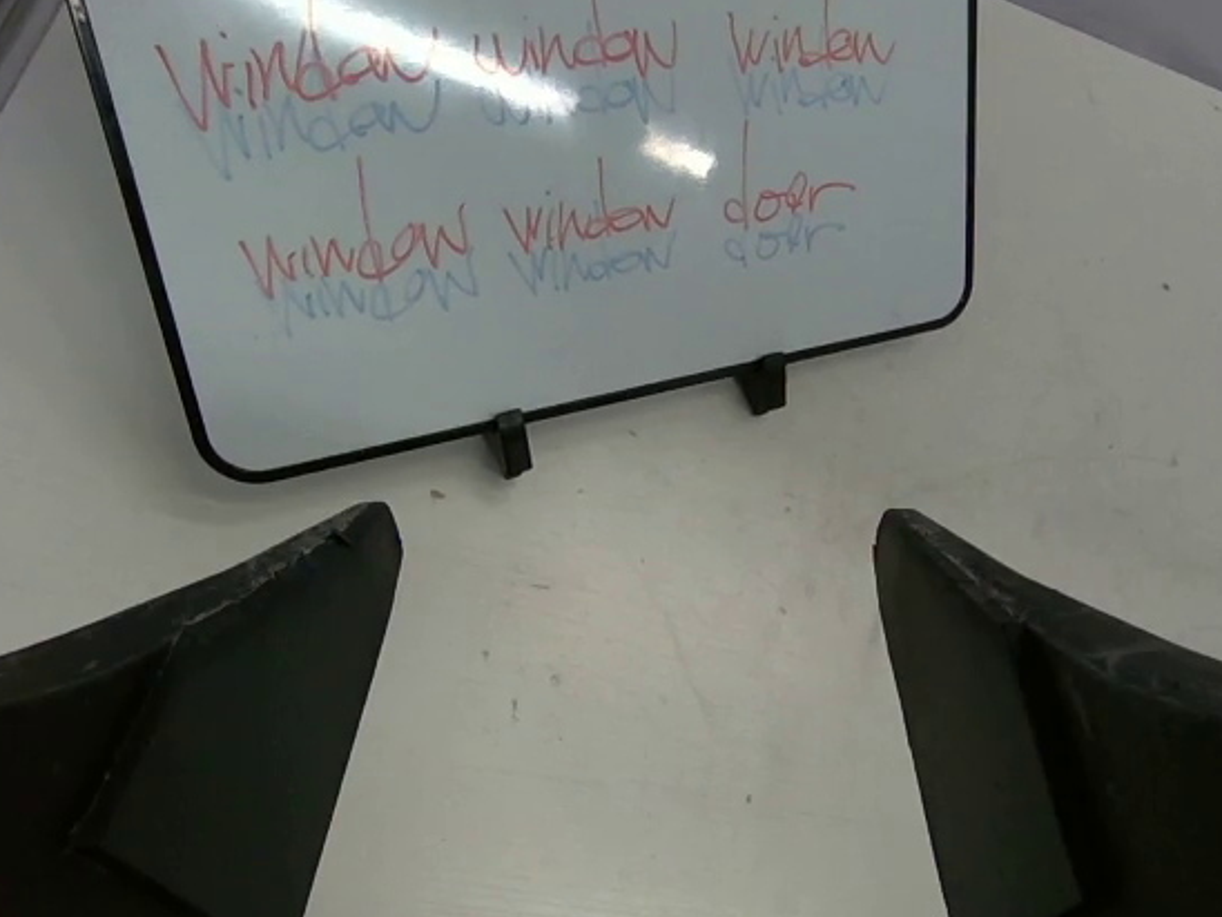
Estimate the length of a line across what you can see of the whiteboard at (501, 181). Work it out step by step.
True size ≈ 41.2 cm
Endpoints: (121, 181), (968, 181)
Size in pixels = 968 - 121 = 847 px
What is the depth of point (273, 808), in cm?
10.6
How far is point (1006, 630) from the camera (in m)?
0.092
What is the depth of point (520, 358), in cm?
41.2
